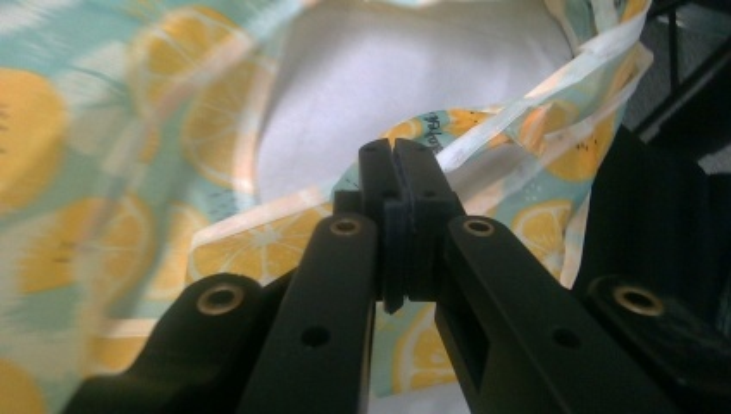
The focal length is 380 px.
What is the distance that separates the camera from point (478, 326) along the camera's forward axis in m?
0.075

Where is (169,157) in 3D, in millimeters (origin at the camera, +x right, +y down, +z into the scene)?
(-72, -18, 137)

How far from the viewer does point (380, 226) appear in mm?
91

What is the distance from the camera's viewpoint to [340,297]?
6.2 centimetres

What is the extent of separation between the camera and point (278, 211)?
13.6 cm

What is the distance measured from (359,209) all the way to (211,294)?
0.043 meters

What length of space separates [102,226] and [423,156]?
109 mm

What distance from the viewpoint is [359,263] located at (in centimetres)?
7.1

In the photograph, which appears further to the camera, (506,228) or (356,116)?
(356,116)

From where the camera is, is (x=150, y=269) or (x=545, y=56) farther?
(x=545, y=56)

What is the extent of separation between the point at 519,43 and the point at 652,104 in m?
0.898

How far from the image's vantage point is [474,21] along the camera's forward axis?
0.606 feet

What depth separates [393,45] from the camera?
0.175 meters

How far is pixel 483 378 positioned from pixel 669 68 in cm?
102.4

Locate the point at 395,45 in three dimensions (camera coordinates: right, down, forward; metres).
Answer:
(0.014, -0.076, 0.175)

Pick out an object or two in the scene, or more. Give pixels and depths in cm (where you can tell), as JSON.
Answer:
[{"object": "printed bag", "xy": [259, 250], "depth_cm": 12.7}, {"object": "pale strap", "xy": [552, 87]}]

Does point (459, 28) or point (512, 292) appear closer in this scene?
point (512, 292)

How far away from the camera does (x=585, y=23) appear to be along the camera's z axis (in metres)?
0.188
